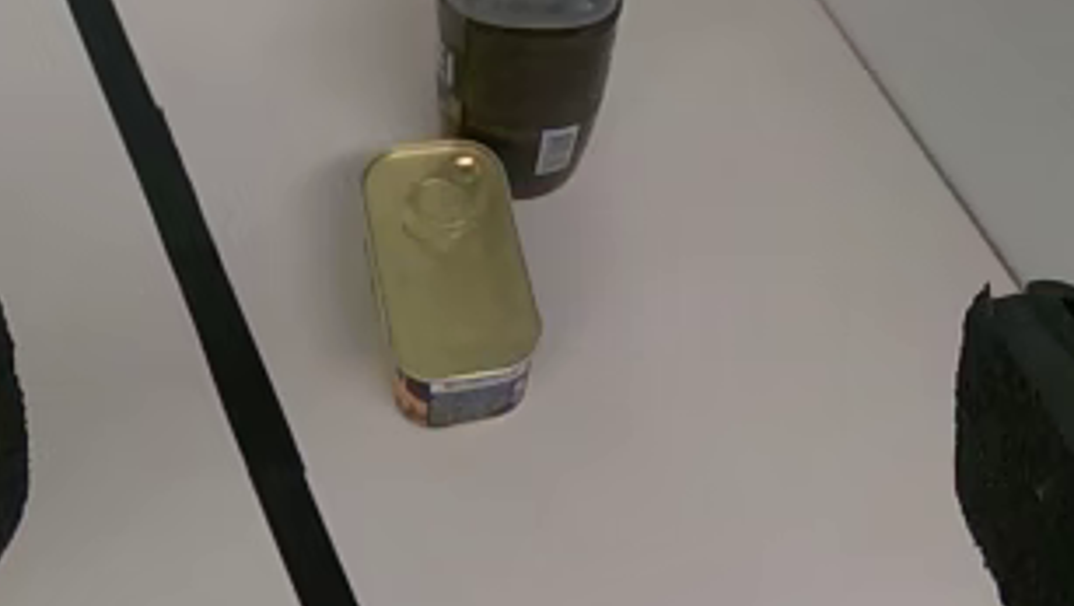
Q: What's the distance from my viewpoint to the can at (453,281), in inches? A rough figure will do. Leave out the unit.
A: 20
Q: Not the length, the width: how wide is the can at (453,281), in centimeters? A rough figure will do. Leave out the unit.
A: 5
